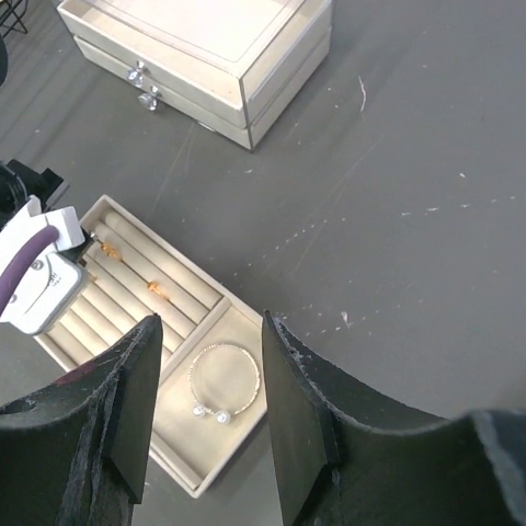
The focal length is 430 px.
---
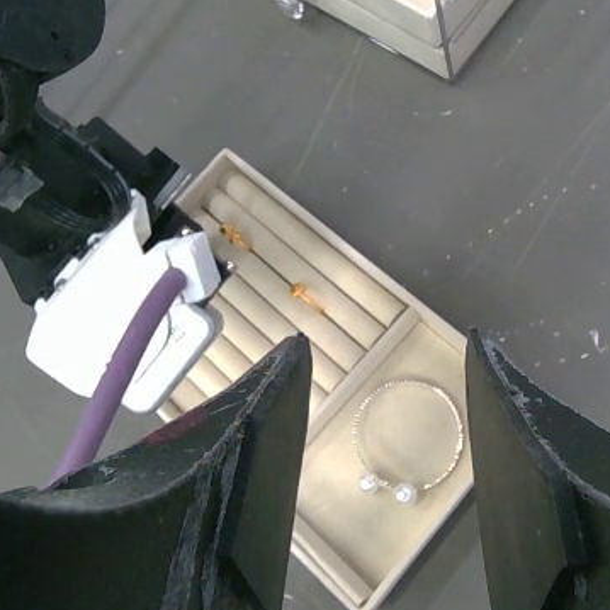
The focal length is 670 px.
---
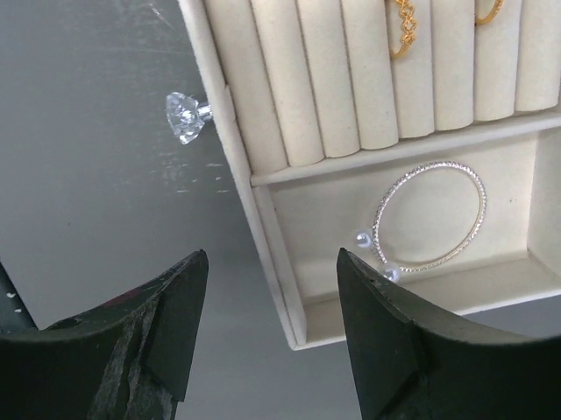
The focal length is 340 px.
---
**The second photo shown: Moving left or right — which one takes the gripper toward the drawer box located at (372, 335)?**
left

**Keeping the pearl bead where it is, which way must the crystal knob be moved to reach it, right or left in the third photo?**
right

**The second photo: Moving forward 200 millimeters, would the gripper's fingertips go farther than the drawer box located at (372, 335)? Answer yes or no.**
yes

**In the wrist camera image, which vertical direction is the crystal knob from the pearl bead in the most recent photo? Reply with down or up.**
up

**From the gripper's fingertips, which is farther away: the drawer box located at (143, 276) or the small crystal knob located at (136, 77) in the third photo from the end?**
the small crystal knob

